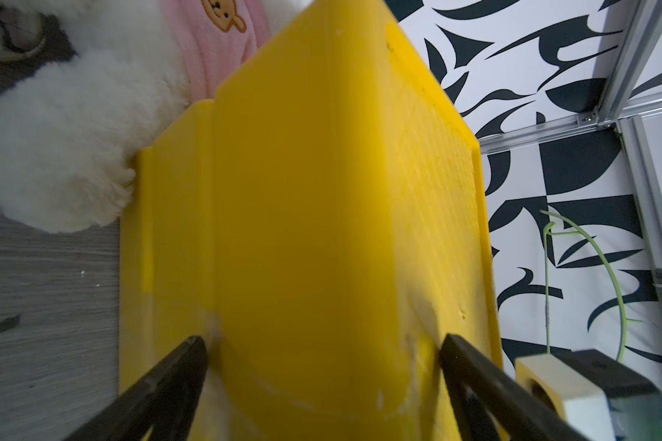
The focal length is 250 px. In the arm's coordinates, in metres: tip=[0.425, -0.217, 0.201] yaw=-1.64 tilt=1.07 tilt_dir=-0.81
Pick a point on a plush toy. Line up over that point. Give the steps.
Plush toy: at (58, 134)
Going straight down, the gripper lands at: (319, 350)
Gap right in the image ~ -0.076 m
Gap up in the image ~ 0.092 m
Image right, in the arm's axes = (cos(yaw), sin(yaw)) = (cos(-1.64), sin(-1.64)) = (-0.069, -0.998)
Image up, in the arm's axes = (-sin(yaw), cos(yaw)) = (0.998, -0.069)
Move = gap right * image right + gap up * image up = -0.076 * (-0.069, -0.998) + 0.092 * (0.998, -0.069) = (0.097, 0.069) m
New position = tip + move = (0.425, -0.217) + (0.097, 0.069) = (0.522, -0.148) m
Distance to move = sqrt(0.097**2 + 0.069**2) = 0.119 m
Already lined up (within 0.02 m)? 0.119 >= 0.02, so no
